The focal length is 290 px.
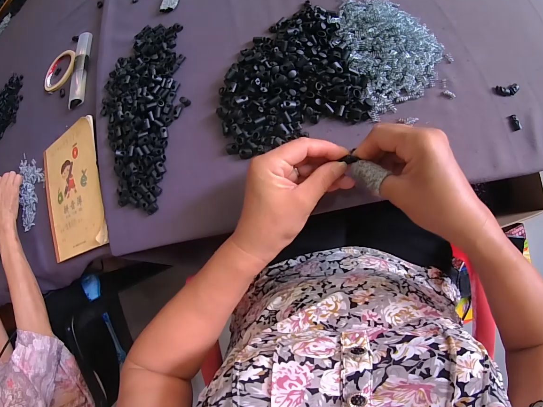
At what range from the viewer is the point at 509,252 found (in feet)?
0.615

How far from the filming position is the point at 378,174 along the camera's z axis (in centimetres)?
23.2

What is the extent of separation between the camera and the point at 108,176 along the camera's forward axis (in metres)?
0.360

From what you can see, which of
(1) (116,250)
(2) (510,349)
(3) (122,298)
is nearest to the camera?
(2) (510,349)

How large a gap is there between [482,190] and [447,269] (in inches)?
23.40

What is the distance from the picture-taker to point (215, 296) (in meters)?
0.260

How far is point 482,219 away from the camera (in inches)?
7.41

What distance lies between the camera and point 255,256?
252mm

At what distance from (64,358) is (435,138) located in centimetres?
76.6

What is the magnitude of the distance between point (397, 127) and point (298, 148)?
0.283 feet

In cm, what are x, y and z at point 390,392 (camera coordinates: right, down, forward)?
(8.2, 12.6, 15.2)

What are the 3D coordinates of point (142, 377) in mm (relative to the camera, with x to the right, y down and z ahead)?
(-139, 177, 241)

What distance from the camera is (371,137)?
0.770ft

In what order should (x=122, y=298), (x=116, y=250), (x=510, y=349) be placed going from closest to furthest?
(x=510, y=349)
(x=116, y=250)
(x=122, y=298)

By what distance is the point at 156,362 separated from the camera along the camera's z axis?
255 millimetres

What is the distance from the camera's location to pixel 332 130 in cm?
30.9

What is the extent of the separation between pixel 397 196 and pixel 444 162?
4.9 cm

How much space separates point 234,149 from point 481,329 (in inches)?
15.90

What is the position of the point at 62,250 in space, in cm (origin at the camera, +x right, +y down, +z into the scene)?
(-35.4, 6.4, 39.1)

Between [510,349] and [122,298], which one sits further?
[122,298]

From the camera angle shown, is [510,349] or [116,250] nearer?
[510,349]

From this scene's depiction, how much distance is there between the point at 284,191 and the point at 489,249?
0.183 m
